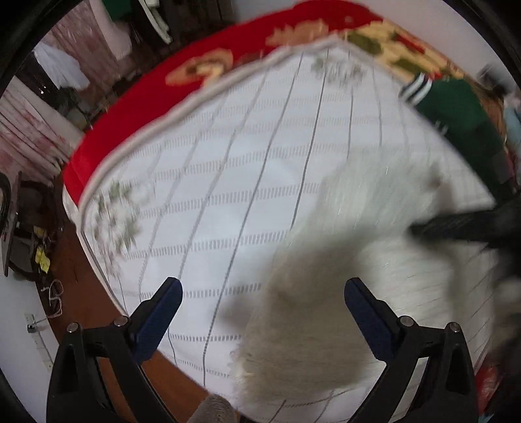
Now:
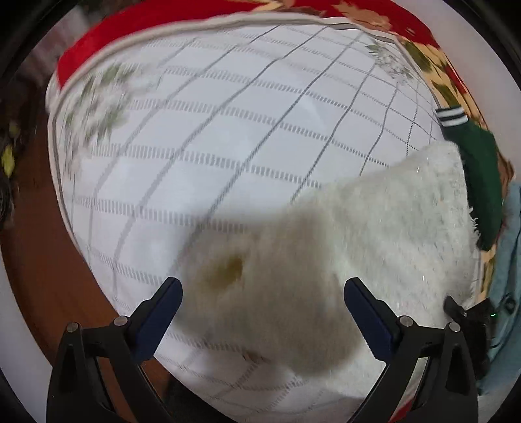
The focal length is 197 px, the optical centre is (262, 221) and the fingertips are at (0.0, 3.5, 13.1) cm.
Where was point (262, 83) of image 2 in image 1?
[232, 160]
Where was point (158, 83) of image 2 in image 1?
[154, 191]
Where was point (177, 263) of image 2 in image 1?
[211, 323]
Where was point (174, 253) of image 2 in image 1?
[207, 317]
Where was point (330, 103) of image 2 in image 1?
[293, 151]
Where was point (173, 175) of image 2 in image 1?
[190, 263]
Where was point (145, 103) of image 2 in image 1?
[151, 212]
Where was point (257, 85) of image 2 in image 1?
[229, 165]
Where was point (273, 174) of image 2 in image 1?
[263, 238]
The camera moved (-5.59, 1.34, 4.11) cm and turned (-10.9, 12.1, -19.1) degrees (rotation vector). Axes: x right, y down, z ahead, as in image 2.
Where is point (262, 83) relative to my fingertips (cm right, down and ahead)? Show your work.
In image 1: (232, 160)
Lens distortion: significant, but it mostly cancels in the depth
With the camera's turn undone = (232, 160) rotated by (10.9, -12.1, 19.1) degrees = (215, 97)
Disparity in x = 215 − 262 = -47 px
Pixels from centre = 215 − 262 = -47 px
Depth = (focal length × move right − pixels from centre × move ahead) / disparity = (197 × (-5.59) − (-47) × 4.11) / (-47) = (-1101.23 − (-193.17)) / (-47) = -908.06 / (-47) = 19.3 cm
Right of the camera ≈ 0.1 cm
Down from the camera ≈ -16.6 cm
Offset = (right, down, depth) − fingertips = (0.1, -16.6, 19.3) − (0.0, 3.5, 13.1) = (0.1, -20.1, 6.2) cm
Between the fingers? no
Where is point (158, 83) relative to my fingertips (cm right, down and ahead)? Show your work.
In image 1: (154, 191)
Lens distortion: too large to triangulate
Estimated depth ≈ 15.8 cm
Right of the camera ≈ -11.7 cm
Down from the camera ≈ -15.7 cm
Offset = (right, down, depth) − fingertips = (-11.7, -15.7, 15.8) − (0.0, 3.5, 13.1) = (-11.7, -19.2, 2.7) cm
Between the fingers? no
